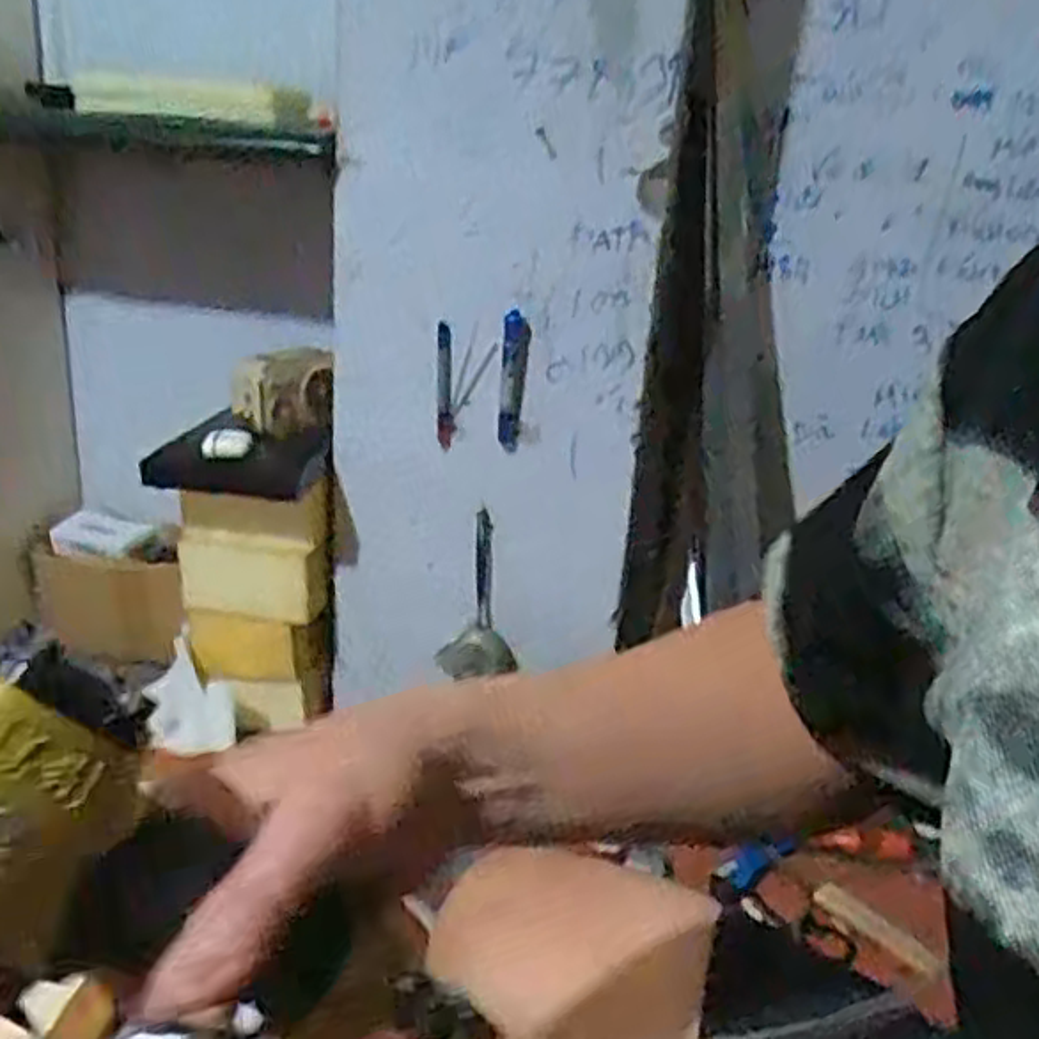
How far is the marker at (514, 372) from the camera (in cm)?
108.5
